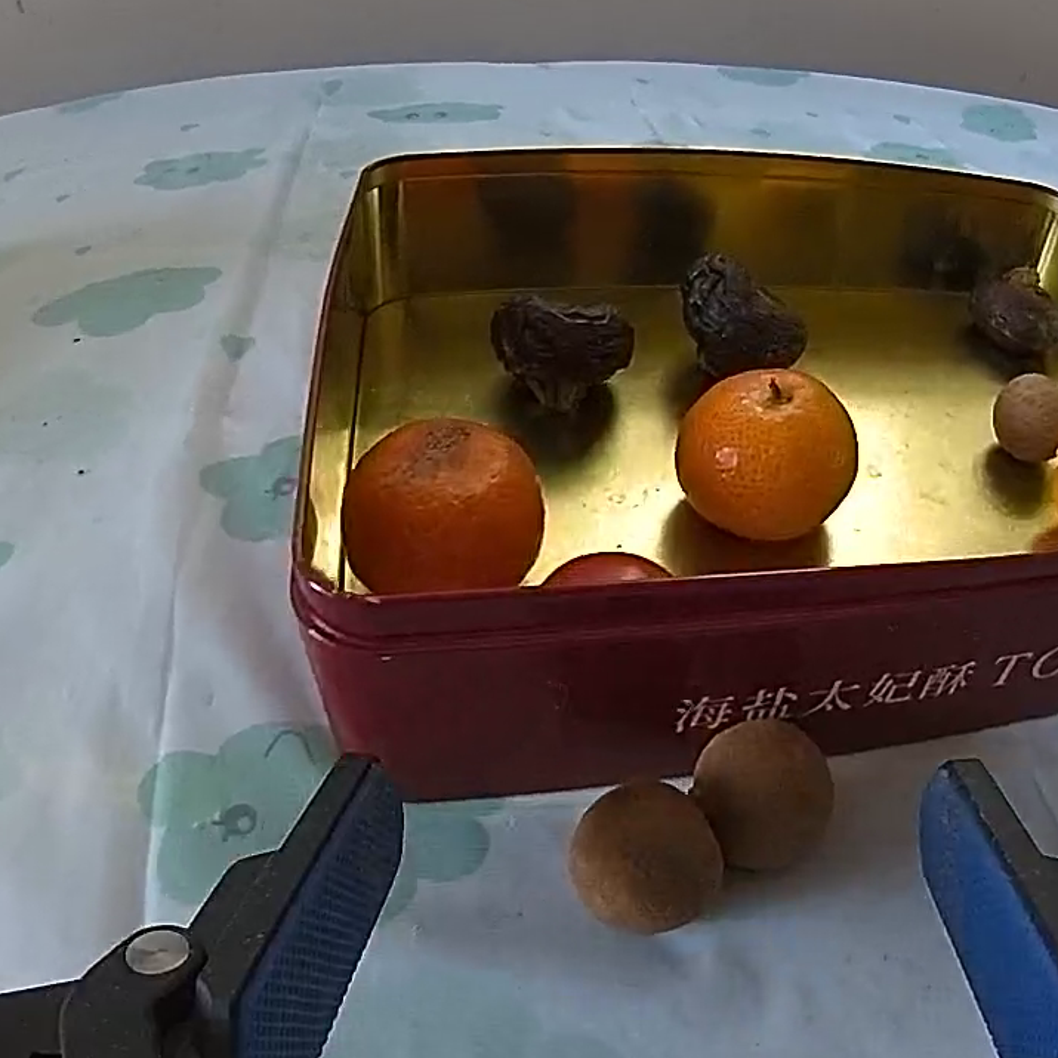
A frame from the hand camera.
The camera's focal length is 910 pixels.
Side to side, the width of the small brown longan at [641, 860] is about 2.3 cm.
